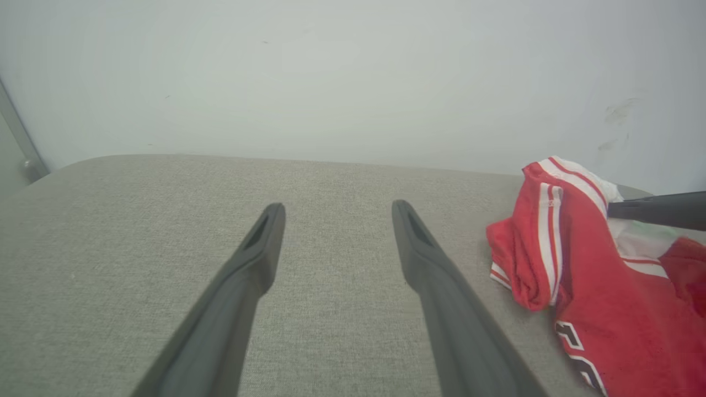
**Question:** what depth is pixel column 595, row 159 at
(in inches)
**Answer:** 27.6 inches

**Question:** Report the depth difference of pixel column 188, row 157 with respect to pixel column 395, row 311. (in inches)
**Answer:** 8.7 inches

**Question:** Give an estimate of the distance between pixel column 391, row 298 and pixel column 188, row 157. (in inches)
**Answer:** 15.6 inches

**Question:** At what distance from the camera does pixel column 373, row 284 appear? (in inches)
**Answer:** 9.5 inches

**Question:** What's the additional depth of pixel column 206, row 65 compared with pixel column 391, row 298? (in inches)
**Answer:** 11.4 inches

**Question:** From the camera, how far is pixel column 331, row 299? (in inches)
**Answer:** 8.8 inches

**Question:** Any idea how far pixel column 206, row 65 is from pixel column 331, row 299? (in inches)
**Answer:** 20.5 inches

